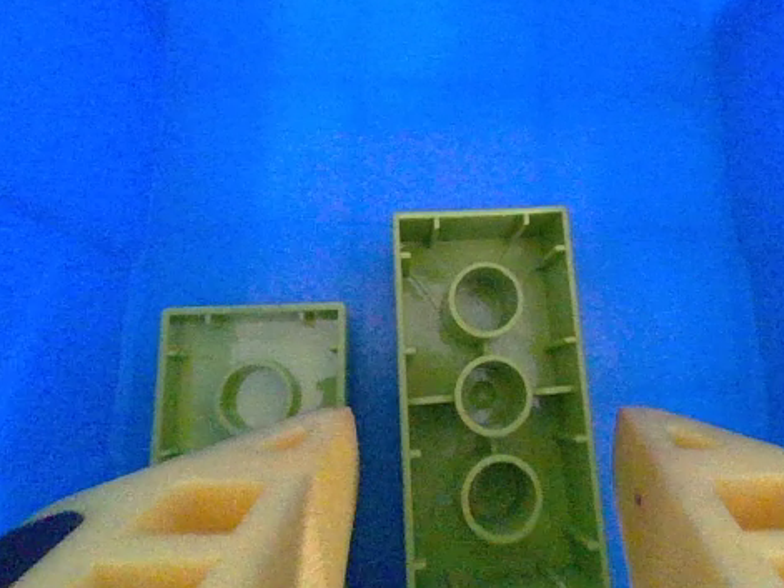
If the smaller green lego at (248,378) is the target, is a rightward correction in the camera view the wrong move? yes
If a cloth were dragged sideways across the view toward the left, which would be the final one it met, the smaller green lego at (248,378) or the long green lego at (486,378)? the smaller green lego
